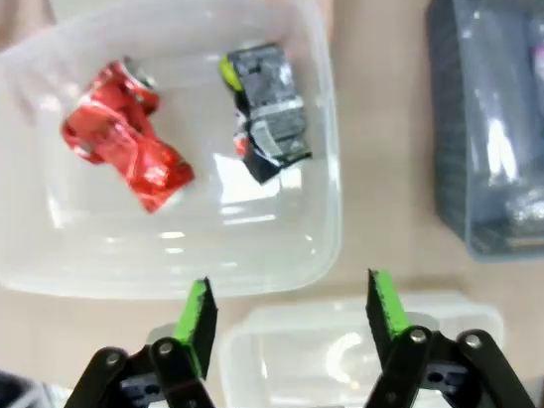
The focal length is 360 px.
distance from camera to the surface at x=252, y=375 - 47 cm.
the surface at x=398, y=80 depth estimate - 40 cm.
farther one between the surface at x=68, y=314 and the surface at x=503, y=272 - The surface at x=68, y=314.
